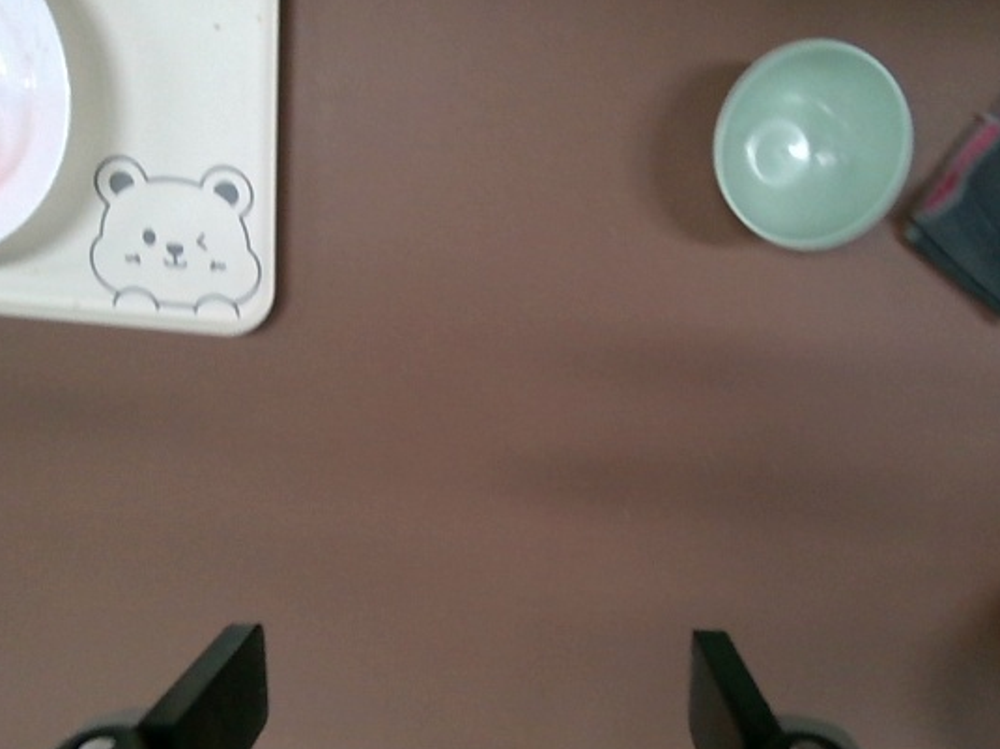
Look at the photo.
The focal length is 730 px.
Q: Give the lateral move that would center the gripper on the tray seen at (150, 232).
A: The left/right gap between the gripper fingers and the tray measures 24.4 cm to the left.
Q: find the forward offset of the tray from the fingertips along the tool axis
A: Depth-wise, along the approach, the tray lies in front of the fingers by 34.2 cm.
Q: in my own camera frame should I move up or down so I'm pointing straight at the tray
A: To point right at the tray, the image-frame shift for the gripper is up.
